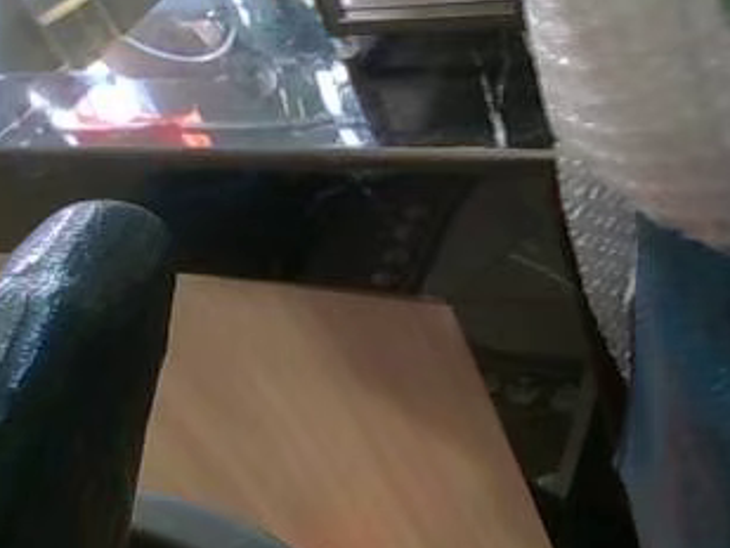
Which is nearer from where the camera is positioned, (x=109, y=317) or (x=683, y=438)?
(x=109, y=317)

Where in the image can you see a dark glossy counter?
(88, 100)

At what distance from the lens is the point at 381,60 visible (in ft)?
1.636

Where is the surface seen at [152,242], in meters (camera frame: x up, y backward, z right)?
(0.003, -0.095, -0.021)

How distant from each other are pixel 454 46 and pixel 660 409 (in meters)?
0.221

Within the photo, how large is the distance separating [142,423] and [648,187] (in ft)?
0.485

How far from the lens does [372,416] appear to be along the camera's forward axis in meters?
0.575

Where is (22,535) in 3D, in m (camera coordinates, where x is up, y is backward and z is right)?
(-0.017, -0.065, -0.022)

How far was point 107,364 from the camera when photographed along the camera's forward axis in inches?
3.15

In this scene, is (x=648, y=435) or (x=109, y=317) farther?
(x=648, y=435)

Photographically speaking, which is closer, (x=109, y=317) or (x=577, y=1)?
(x=109, y=317)

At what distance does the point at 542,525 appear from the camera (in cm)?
58.7

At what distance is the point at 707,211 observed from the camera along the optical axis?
0.202m

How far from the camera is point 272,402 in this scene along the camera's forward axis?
0.622 m

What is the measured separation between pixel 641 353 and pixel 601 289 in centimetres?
5.5

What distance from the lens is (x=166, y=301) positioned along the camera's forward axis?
9.9 centimetres

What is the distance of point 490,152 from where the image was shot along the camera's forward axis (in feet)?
1.355
